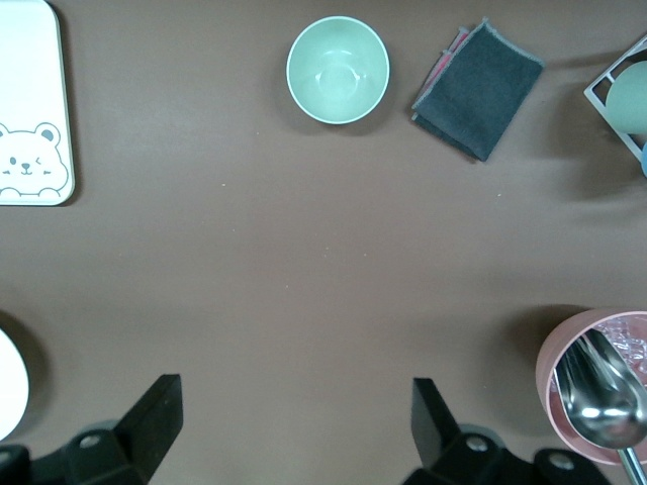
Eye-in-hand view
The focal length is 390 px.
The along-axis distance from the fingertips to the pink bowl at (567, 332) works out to 29.7 cm.
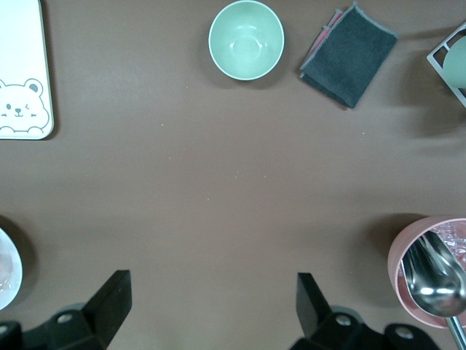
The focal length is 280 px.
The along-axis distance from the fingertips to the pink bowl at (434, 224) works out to 27.5 cm.
